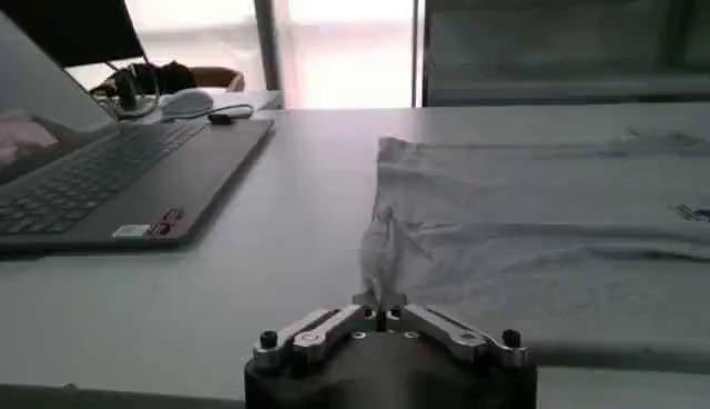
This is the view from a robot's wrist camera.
Comparing point [220, 367] and point [123, 148], the more distant object is point [123, 148].
Comparing point [494, 258] and point [205, 73], the more distant object is point [205, 73].
Comparing the shirt located at [477, 228] and point [678, 66], the more distant object is point [678, 66].
Comparing point [132, 282] and point [173, 187], the more distant object is point [173, 187].
The vector from the shirt located at [477, 228] to point [220, 367] has a length of 20 cm.
The 3D distance between point [494, 258] and point [132, 282] comes to 25 cm.
